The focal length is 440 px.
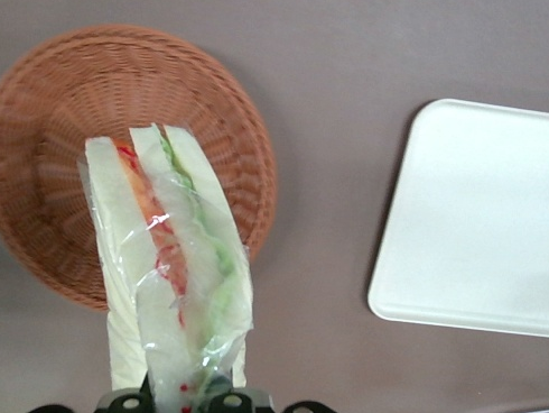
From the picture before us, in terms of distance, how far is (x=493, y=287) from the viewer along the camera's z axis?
548mm

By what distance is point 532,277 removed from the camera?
1.798ft

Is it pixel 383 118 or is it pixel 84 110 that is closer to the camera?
pixel 84 110

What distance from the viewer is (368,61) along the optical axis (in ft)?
1.49

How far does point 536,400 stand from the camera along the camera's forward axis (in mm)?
611

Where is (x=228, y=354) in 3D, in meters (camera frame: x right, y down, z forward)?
(-0.014, 0.044, 0.128)

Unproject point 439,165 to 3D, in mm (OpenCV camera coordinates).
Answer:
(181, -44, 492)

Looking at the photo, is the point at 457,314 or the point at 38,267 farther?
the point at 457,314

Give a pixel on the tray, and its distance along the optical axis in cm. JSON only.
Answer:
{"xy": [500, 218], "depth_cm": 51.8}

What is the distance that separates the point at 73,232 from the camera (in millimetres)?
476

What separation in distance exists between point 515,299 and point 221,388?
1.772ft

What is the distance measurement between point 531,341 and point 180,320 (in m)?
0.60

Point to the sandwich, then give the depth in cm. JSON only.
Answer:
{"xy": [170, 250], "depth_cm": 13.8}

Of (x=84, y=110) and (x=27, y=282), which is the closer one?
(x=84, y=110)

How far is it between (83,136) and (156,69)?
10.7cm

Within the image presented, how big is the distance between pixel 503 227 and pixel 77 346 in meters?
0.54

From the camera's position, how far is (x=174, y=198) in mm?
148

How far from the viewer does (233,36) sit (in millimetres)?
436

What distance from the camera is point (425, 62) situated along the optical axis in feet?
1.51

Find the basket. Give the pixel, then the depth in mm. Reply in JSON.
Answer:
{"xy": [40, 162], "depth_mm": 449}
